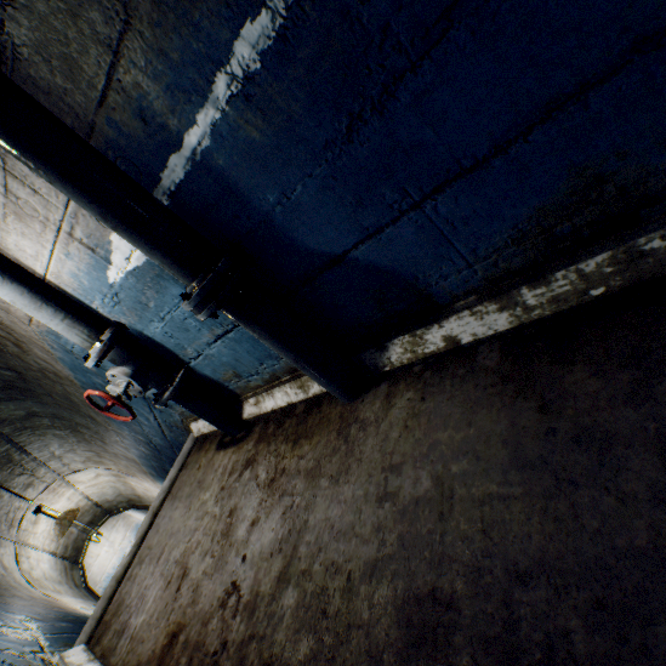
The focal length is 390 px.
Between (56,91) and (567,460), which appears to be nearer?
(567,460)

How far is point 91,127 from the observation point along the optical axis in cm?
142

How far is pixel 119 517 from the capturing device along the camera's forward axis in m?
10.0

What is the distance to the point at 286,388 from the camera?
244 cm

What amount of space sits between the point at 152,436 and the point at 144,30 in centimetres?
392

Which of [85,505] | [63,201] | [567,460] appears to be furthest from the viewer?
[85,505]

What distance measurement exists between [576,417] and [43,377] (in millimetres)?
4390

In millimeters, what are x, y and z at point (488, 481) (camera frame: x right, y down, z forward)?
(474, 452, 1205)

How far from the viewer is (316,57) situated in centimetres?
106

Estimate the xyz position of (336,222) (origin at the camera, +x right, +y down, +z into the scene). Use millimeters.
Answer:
(13, -412, 1443)

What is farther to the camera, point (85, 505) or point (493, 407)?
point (85, 505)

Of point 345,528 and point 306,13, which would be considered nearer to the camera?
point 306,13

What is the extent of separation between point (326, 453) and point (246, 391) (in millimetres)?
1003

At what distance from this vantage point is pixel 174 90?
123cm

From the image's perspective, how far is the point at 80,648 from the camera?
2470mm

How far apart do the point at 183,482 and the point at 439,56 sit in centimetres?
319

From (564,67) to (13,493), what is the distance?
6.20 meters

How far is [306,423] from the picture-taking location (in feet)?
7.30

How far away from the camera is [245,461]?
250 centimetres

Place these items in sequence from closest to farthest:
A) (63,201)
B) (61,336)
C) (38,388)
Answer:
1. (63,201)
2. (61,336)
3. (38,388)

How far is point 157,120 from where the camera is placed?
4.35 feet

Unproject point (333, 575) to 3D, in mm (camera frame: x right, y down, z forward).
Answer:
(-1, 881, 1419)

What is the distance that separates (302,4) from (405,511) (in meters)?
1.54
